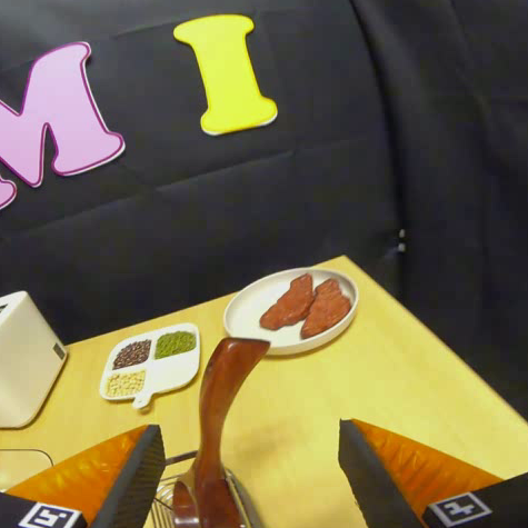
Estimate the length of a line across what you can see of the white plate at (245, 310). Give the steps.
Actual size: about 20.3 cm
Edge pixels: (225, 328), (358, 295)
Size in the image = sqrt((358 - 225)^2 + (328 - 295)^2) = 137 px
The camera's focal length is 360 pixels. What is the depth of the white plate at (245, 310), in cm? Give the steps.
Depth = focal length * actual size / size in the image = 360 * 20.3 / 137 = 53.3 cm
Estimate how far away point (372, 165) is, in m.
0.768
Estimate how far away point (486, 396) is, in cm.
28.2
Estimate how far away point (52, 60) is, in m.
0.508
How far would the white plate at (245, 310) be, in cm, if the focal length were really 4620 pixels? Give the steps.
Depth = focal length * actual size / size in the image = 4620 * 20.3 / 137 = 684.6 cm
